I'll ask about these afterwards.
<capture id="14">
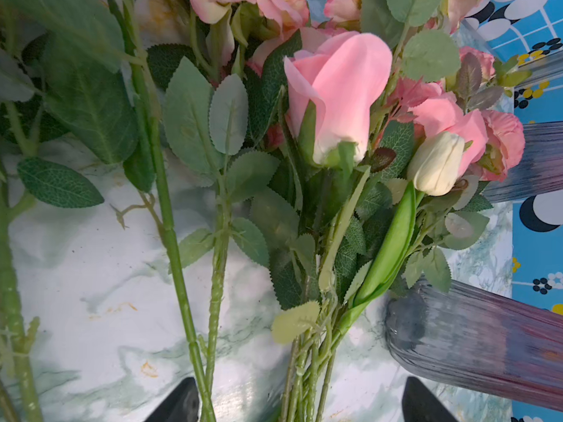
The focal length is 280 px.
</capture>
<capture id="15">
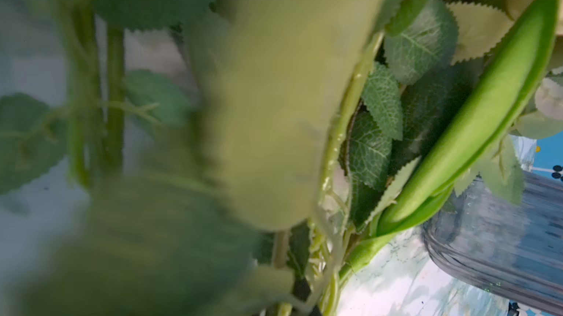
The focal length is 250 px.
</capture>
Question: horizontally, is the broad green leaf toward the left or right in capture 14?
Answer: left

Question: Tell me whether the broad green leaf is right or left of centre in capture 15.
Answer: right

